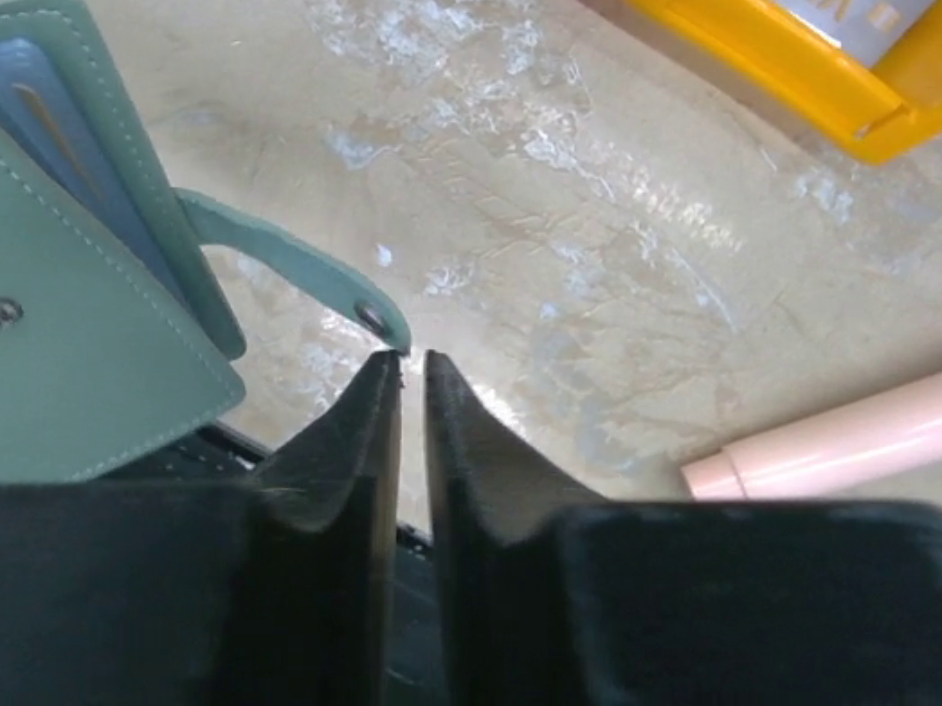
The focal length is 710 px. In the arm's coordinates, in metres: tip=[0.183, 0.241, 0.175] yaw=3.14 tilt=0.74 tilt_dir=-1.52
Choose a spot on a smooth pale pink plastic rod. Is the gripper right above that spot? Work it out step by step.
Smooth pale pink plastic rod: at (914, 425)
Where the gripper would land: (433, 273)
Gap right in the image ≈ 0.199 m
Gap up in the image ≈ -0.059 m
Image right, in the arm's axes = (cos(yaw), sin(yaw)) = (cos(3.14), sin(3.14)) = (-1.000, 0.002)
Image up, in the arm's axes = (-sin(yaw), cos(yaw)) = (-0.002, -1.000)
Move = gap right × image right + gap up × image up = 0.199 × (-1.000, 0.002) + (-0.059) × (-0.002, -1.000) = (-0.199, 0.059) m
New position = tip + move = (0.183, 0.241) + (-0.199, 0.059) = (-0.016, 0.300) m
Distance to move = √((-0.199)² + 0.059²) = 0.208 m
Lined up (within 0.02 m)? 0.208 ≥ 0.02, so no
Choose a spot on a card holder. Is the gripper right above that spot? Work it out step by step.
Card holder: at (13, 346)
Where the gripper would land: (433, 273)
Gap right in the image ≈ -0.072 m
Gap up in the image ≈ 0.010 m (measured in the arm's xy plane; from this camera angle, the point appears below the landing spot)
Image right, in the arm's axes = (cos(yaw), sin(yaw)) = (cos(3.14), sin(3.14)) = (-1.000, 0.002)
Image up, in the arm's axes = (-sin(yaw), cos(yaw)) = (-0.002, -1.000)
Move = gap right × image right + gap up × image up = -0.072 × (-1.000, 0.002) + 0.010 × (-0.002, -1.000) = (0.072, -0.010) m
New position = tip + move = (0.183, 0.241) + (0.072, -0.010) = (0.255, 0.231) m
Distance to move = √(0.072² + (-0.010)²) = 0.073 m
Lined up (within 0.02 m)? 0.073 ≥ 0.02, so no
